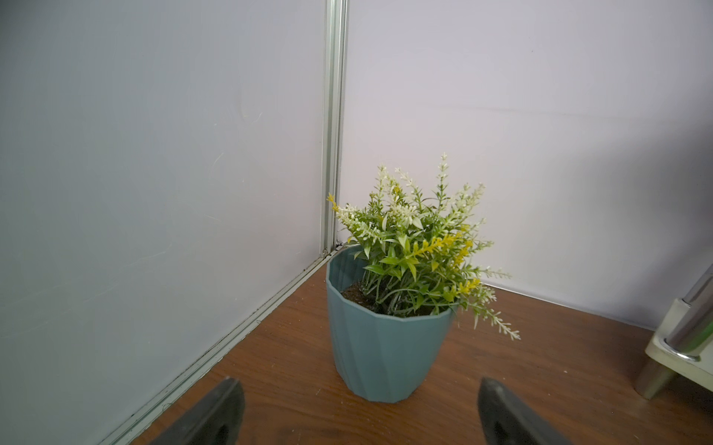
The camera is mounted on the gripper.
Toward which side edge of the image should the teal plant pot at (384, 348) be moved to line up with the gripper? left
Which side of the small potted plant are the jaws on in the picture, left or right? left
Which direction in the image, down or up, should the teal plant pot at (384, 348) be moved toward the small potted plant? up
